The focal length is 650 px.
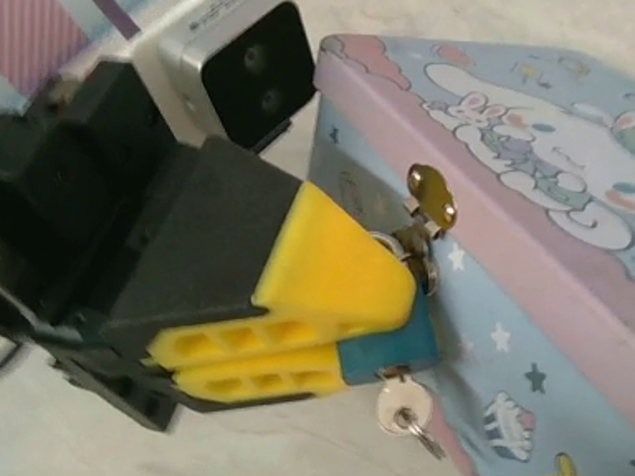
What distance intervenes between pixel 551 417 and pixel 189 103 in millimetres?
144

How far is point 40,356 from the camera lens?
1.318 feet

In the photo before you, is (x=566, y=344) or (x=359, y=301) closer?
(x=566, y=344)

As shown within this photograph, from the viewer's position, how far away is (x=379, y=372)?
15.8 cm

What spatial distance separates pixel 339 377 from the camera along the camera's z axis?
0.571 ft

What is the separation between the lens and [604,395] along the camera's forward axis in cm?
12.4

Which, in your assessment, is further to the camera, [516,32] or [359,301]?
[516,32]

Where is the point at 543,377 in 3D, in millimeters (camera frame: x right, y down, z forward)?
(50, 31, 139)

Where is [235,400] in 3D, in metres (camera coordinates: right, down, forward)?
(-0.022, 0.045, 0.182)

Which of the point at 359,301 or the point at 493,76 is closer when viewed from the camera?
the point at 359,301

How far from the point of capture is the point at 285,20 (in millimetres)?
209

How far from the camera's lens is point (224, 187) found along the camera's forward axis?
16.7 cm

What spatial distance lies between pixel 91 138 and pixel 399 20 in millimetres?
335

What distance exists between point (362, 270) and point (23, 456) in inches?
11.09

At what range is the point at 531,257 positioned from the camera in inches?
5.41

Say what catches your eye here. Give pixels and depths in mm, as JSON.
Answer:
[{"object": "padlock", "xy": [392, 349], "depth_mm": 158}, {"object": "key", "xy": [402, 410], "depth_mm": 158}, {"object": "gold hasp", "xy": [432, 197], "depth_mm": 166}]

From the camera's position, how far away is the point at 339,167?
8.46 inches

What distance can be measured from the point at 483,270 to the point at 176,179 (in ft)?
0.271
